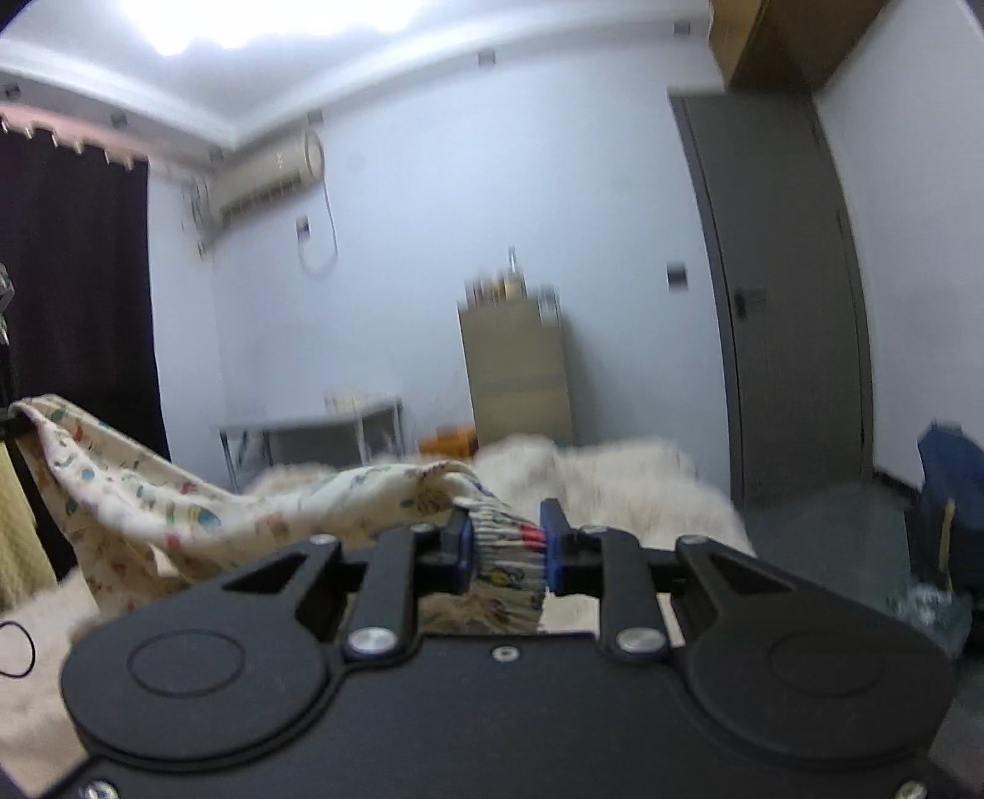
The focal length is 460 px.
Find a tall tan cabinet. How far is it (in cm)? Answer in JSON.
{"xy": [517, 375], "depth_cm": 174.6}
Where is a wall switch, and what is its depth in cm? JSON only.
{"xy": [677, 274], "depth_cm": 194.7}
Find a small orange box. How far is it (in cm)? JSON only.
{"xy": [449, 440], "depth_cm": 204.7}
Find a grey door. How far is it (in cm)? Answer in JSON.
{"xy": [781, 295], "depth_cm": 180.1}
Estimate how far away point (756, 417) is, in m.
1.893
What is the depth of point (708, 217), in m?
1.854
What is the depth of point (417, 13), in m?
1.634
